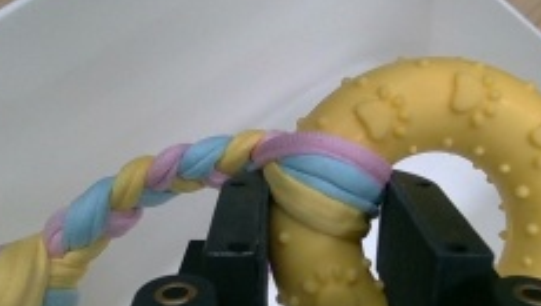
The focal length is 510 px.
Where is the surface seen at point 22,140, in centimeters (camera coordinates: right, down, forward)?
(-8.7, -0.4, 18.0)

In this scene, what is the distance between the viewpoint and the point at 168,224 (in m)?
0.27

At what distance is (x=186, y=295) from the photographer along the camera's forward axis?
0.223 ft

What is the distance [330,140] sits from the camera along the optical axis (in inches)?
3.52

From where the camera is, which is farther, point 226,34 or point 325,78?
point 325,78

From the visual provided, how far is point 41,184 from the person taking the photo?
20.4 cm

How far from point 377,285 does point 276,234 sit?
0.02 metres

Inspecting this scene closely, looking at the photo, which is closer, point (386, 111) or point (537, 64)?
point (386, 111)

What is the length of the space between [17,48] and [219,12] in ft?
0.26

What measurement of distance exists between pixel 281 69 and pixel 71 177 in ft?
0.39

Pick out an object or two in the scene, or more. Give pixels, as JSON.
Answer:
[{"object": "yellow ring toy", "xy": [469, 220]}]

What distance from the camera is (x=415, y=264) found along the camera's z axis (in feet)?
0.26

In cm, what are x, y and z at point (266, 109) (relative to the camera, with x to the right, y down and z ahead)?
(-0.2, -2.4, 28.8)

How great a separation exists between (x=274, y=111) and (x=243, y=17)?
0.264 ft

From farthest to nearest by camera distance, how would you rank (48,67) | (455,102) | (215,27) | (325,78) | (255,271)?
(325,78)
(215,27)
(48,67)
(455,102)
(255,271)

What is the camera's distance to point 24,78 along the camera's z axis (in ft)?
0.54

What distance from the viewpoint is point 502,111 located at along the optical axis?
92mm

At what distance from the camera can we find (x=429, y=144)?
9.5cm
